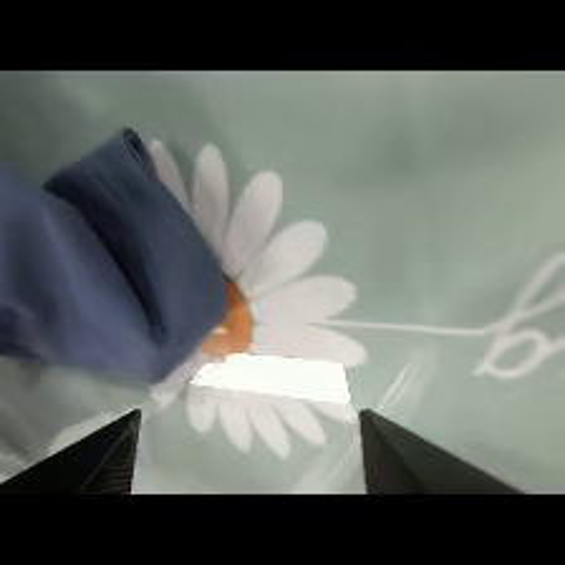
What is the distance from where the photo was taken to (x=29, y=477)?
13.9cm

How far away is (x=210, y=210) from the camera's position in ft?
0.66

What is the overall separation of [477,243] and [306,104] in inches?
2.41

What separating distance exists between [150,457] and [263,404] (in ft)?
0.33

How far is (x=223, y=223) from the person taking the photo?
202 millimetres

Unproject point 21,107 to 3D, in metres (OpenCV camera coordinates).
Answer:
(-0.089, -0.082, 0.231)

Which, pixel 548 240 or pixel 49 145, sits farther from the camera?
pixel 49 145

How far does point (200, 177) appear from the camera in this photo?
0.20 metres

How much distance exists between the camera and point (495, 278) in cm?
15.7

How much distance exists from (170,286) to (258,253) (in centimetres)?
3.3

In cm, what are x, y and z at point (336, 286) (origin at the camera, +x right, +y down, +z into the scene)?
(3.0, -0.9, 18.8)

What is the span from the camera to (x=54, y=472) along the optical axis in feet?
0.46

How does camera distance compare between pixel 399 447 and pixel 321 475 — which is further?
pixel 321 475

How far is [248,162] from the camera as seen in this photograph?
7.27 inches

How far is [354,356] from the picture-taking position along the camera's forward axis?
0.20m

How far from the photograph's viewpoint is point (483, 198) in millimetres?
149

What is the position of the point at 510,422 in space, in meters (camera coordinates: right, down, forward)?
(0.080, 0.033, 0.175)

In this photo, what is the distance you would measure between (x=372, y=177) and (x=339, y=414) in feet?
0.30

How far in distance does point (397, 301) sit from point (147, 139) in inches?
4.02

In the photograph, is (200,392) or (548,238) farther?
(200,392)

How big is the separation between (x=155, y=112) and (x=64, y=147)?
0.174ft
